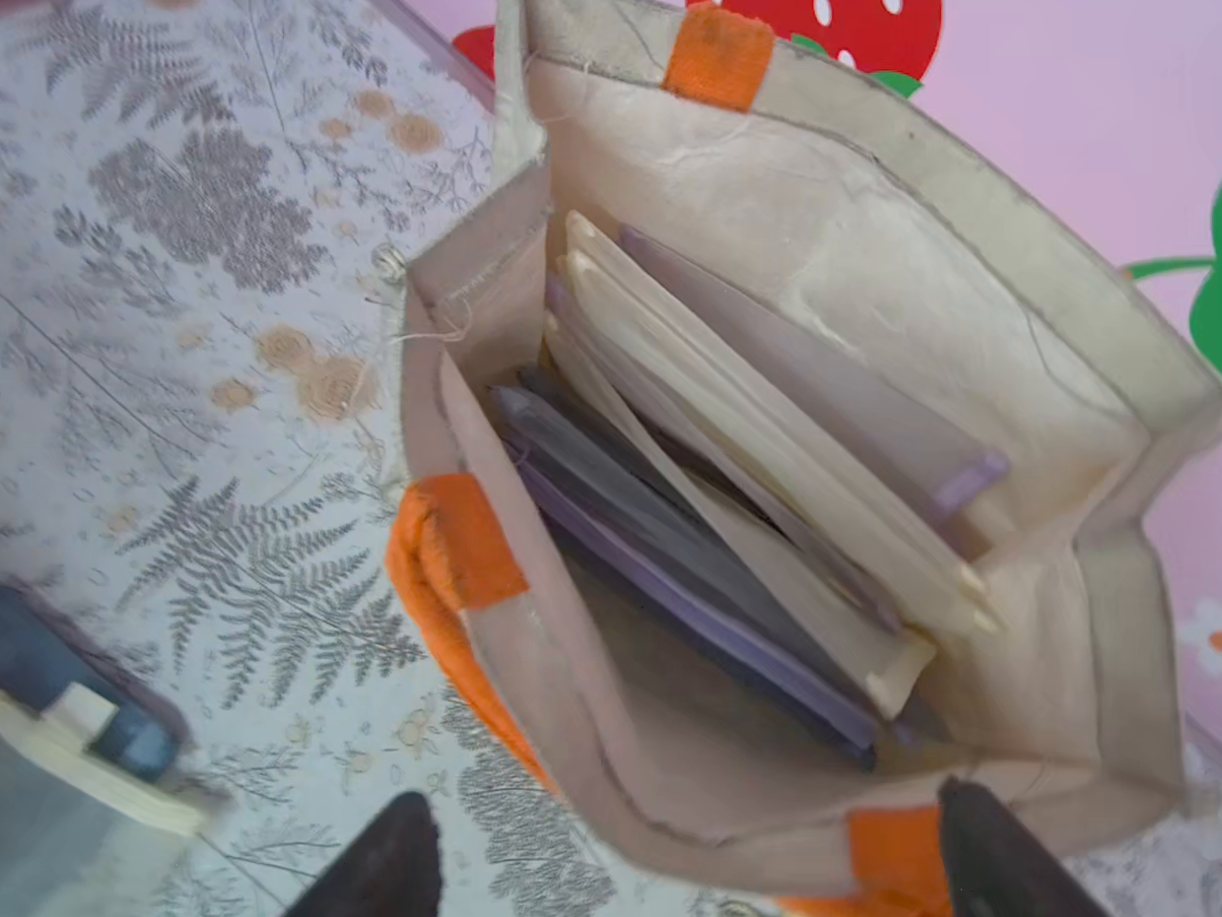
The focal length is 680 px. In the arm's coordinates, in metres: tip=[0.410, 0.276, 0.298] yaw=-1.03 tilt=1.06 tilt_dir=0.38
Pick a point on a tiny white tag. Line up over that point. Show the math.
Tiny white tag: pixel (79, 714)
Going straight down, the gripper lands at: (516, 895)
Gap right in the picture ≈ -0.204 m
Gap up in the picture ≈ 0.061 m
Picture right, in the arm's axes = (cos(yaw), sin(yaw)) = (cos(-1.03), sin(-1.03)) = (0.515, -0.857)
Picture up, in the arm's axes = (-sin(yaw), cos(yaw)) = (0.857, 0.515)
Move = gap right * picture right + gap up * picture up = -0.204 * (0.515, -0.857) + 0.061 * (0.857, 0.515) = (-0.053, 0.206) m
Target = tip + move = (0.410, 0.276) + (-0.053, 0.206) = (0.357, 0.482) m
Length of the move = sqrt((-0.053)^2 + 0.206^2) = 0.213 m
Lined up to begin with (within 0.02 m)? 0.213 >= 0.02, so no
